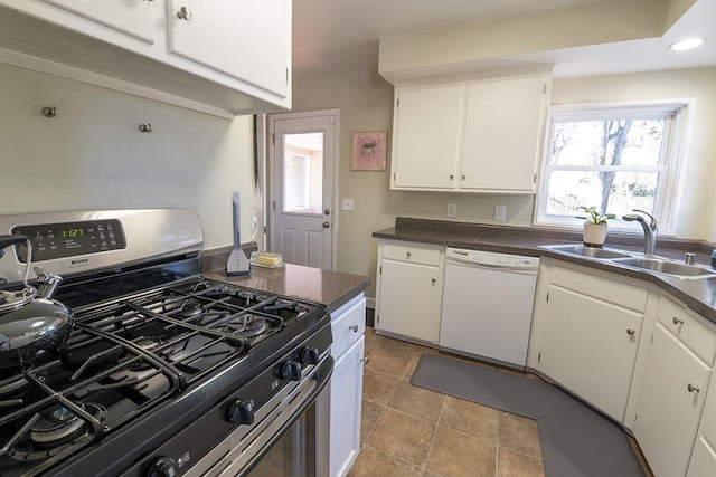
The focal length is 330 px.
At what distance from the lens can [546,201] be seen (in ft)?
8.48

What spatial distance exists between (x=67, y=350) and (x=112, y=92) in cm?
77

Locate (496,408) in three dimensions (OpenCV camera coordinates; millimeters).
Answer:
(805, 990, 1909)

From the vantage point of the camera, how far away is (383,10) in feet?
6.68

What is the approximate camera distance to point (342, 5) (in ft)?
6.53

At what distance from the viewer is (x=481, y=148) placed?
2381 millimetres

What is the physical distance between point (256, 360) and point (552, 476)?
1556 mm

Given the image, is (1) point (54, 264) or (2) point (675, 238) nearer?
(1) point (54, 264)

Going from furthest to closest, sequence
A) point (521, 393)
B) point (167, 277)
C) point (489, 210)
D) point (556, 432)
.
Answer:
1. point (489, 210)
2. point (521, 393)
3. point (556, 432)
4. point (167, 277)

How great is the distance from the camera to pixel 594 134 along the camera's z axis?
2.44m

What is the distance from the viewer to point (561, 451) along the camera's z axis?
5.27 ft

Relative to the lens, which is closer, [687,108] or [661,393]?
[661,393]

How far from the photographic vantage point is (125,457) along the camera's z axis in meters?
0.46

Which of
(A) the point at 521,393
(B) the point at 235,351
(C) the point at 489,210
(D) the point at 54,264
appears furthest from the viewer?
(C) the point at 489,210

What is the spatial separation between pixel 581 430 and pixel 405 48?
2583mm

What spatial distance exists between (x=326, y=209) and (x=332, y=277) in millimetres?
2164

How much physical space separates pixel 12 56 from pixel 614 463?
263 centimetres

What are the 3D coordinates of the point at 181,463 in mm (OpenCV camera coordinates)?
(-285, 363, 530)

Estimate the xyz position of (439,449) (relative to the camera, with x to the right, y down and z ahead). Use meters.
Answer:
(0.40, 1.04, 1.61)

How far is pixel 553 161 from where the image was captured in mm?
2562

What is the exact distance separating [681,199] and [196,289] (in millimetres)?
2954

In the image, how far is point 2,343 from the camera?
1.80ft

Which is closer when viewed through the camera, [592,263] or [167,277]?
[167,277]
